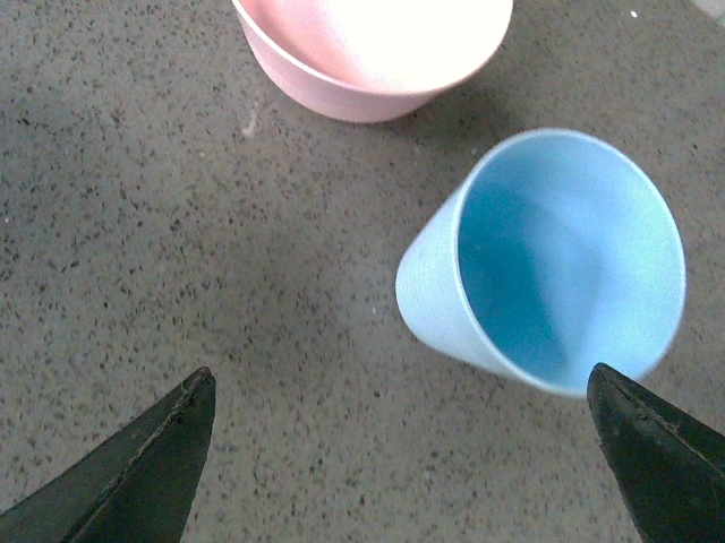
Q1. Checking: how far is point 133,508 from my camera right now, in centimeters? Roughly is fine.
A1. 7 cm

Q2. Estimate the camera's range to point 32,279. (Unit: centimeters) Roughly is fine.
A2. 16 cm

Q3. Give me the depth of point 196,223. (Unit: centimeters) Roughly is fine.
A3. 18 cm

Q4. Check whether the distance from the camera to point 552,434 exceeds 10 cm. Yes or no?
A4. yes

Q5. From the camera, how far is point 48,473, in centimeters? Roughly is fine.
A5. 15 cm

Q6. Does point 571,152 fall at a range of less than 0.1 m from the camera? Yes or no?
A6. no

